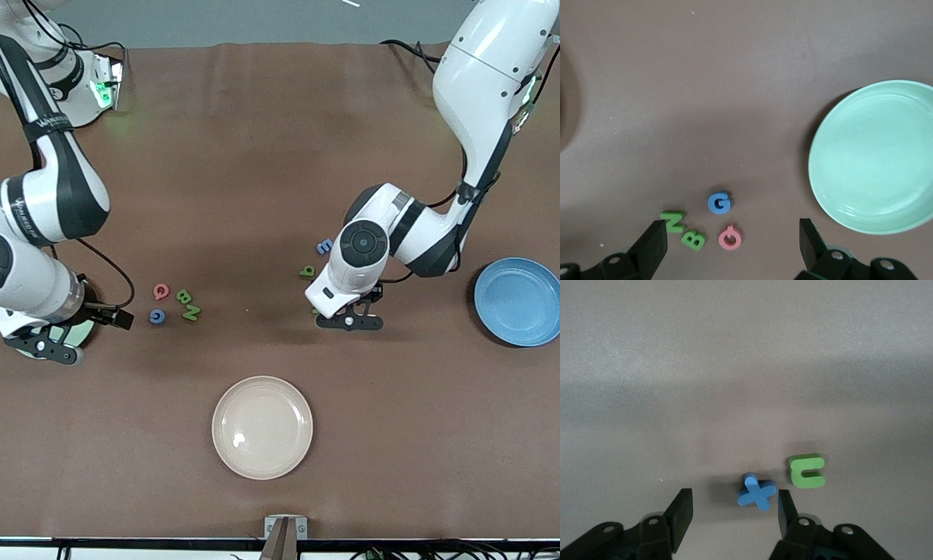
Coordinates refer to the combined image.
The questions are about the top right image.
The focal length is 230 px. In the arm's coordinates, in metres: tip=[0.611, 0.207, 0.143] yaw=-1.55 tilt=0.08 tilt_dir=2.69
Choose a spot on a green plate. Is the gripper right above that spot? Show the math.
Green plate: at (874, 157)
Spot straight below the gripper: (742, 164)
Gap right in the picture ≈ 0.178 m
Gap up in the picture ≈ 0.009 m
Picture right, in the arm's axes = (cos(yaw), sin(yaw)) = (cos(-1.55), sin(-1.55)) = (0.021, -1.000)
Picture up, in the arm's axes = (-sin(yaw), cos(yaw)) = (1.000, 0.021)
Move = gap right * picture right + gap up * picture up = 0.178 * (0.021, -1.000) + 0.009 * (1.000, 0.021) = (0.013, -0.178) m
New position = tip + move = (0.611, 0.207) + (0.013, -0.178) = (0.624, 0.029) m
Distance to move = sqrt(0.013^2 + (-0.178)^2) = 0.178 m
Lined up (within 0.02 m)? 0.178 >= 0.02, so no
